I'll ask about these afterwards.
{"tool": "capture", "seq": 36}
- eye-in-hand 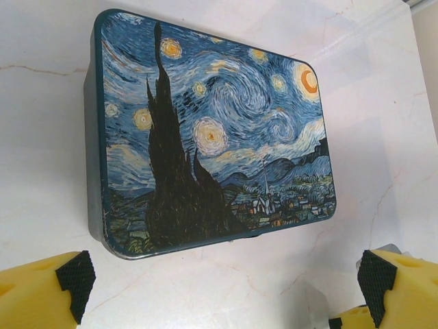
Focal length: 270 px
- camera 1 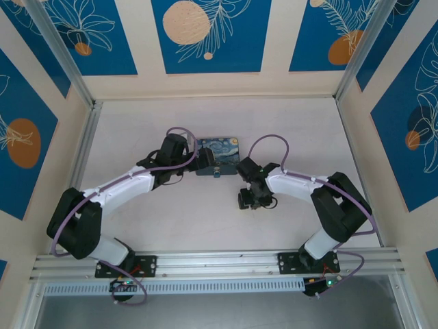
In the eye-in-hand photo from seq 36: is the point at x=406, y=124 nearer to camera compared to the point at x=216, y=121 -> No.
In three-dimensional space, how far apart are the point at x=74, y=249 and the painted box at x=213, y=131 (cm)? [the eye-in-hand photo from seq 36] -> Around 12.0 centimetres.
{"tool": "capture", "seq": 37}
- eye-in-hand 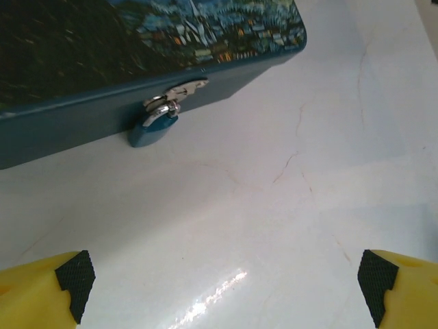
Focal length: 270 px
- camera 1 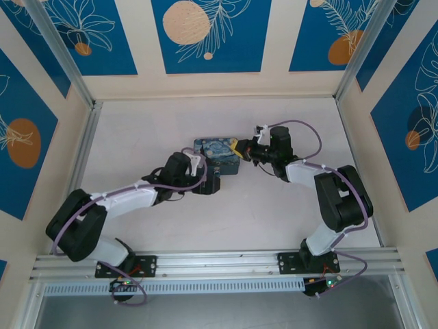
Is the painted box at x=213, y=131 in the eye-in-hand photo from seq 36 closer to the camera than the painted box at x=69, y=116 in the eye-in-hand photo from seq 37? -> No.
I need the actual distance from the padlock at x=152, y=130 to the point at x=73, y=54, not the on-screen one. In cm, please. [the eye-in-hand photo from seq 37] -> Around 6.4 centimetres.
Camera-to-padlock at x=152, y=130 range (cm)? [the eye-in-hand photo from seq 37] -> Around 14.5 centimetres.
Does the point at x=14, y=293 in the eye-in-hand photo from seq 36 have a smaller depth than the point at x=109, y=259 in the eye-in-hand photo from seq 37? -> Yes.
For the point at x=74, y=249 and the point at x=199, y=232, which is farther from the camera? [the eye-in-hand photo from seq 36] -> The point at x=74, y=249.
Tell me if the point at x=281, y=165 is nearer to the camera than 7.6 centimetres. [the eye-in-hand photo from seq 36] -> No.
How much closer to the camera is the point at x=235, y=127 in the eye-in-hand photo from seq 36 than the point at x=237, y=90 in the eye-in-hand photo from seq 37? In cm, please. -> 2.6 centimetres.
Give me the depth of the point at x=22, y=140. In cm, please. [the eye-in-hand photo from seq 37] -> Around 9.6 centimetres.
